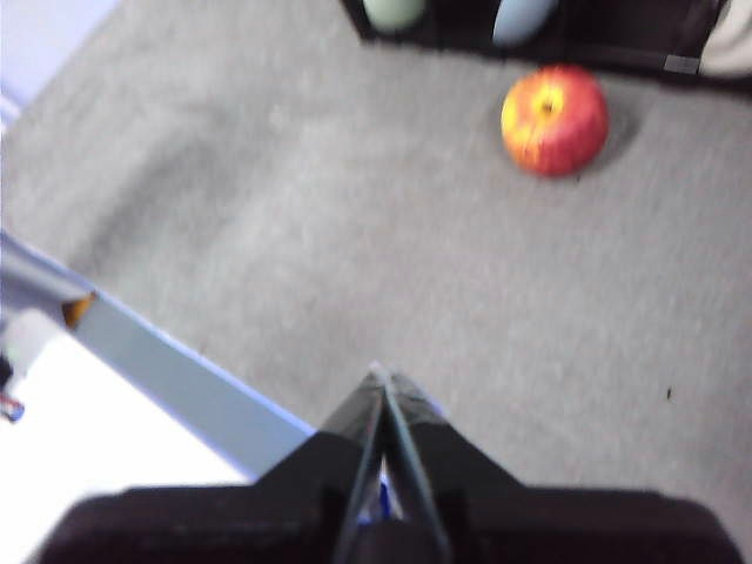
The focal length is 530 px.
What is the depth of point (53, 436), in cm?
47.2
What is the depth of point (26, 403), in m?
0.50
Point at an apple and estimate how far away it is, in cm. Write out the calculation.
Pixel: (555, 112)
Edges: (537, 70), (571, 172)
Size in pixels = sqrt((571 - 537)^2 + (172 - 70)^2) = 108 px
Real size ≈ 7.3 cm
Depth = focal length * real size / size in pixels = 530 * 7.3 / 108 = 35.8 cm
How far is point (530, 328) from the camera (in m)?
0.36
